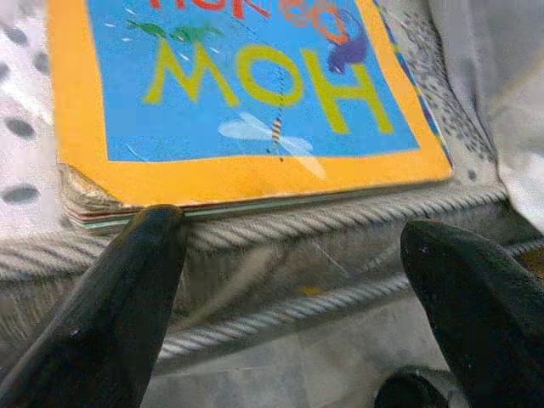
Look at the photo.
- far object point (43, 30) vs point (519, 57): point (519, 57)
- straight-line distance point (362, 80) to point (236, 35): 6cm
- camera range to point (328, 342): 57cm
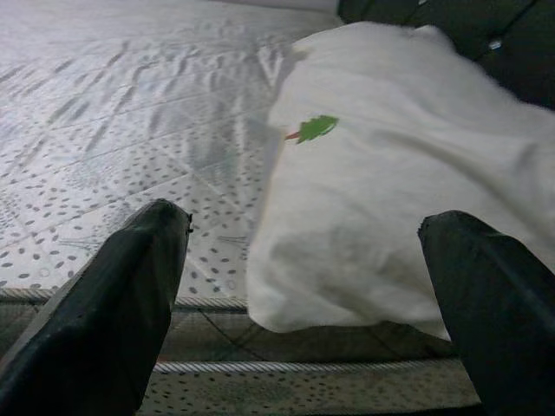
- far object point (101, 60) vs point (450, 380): point (101, 60)
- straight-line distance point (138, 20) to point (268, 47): 39cm
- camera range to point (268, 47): 95cm
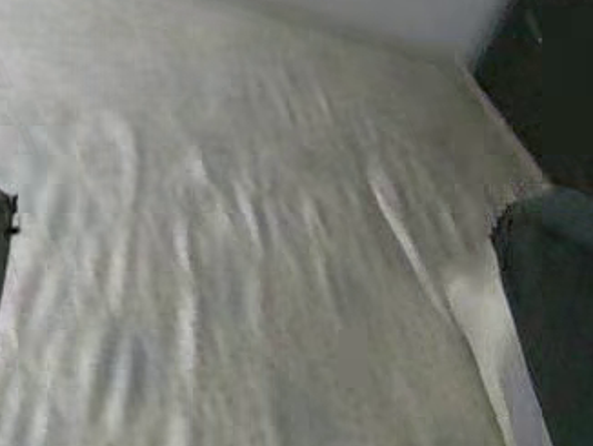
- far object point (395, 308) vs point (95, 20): point (95, 20)
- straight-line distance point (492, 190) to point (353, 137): 21cm
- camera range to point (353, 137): 107cm
